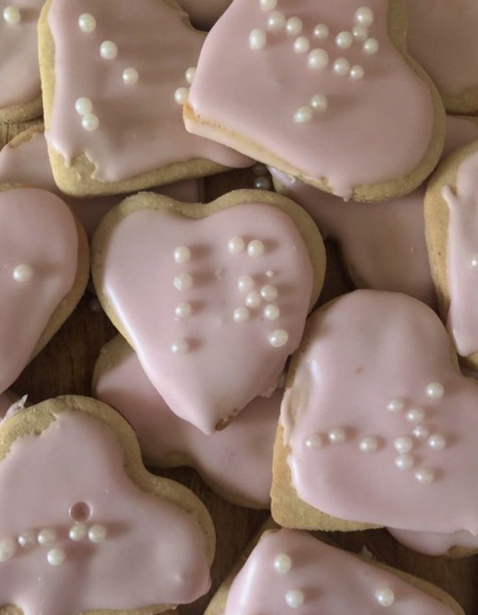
Jaw opening for the heart shaped cookie at [210, 293]?
Options: 0.06 m | 0.04 m
Answer: 0.06 m
camera to the heart shaped cookie at [210, 293] distance pls
Options: 0.31 m | 0.15 m
Answer: 0.31 m
